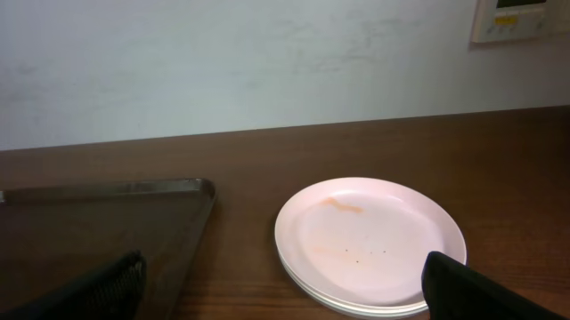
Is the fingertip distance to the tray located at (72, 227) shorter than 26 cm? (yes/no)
No.
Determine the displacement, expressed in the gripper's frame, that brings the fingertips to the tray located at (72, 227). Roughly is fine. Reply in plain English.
In the end effector's own frame, reaching the tray located at (72, 227) takes a move of 29 cm left, 18 cm down and 25 cm forward.
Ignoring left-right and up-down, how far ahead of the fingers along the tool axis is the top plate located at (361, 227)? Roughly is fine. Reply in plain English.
The forward offset of the top plate located at (361, 227) from the gripper's fingertips along the gripper's axis is 19 cm.
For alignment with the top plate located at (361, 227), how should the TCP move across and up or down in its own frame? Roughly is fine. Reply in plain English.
In the end effector's frame, pointing the fingers straight at the top plate located at (361, 227) calls for a shift of 9 cm right and 13 cm down.
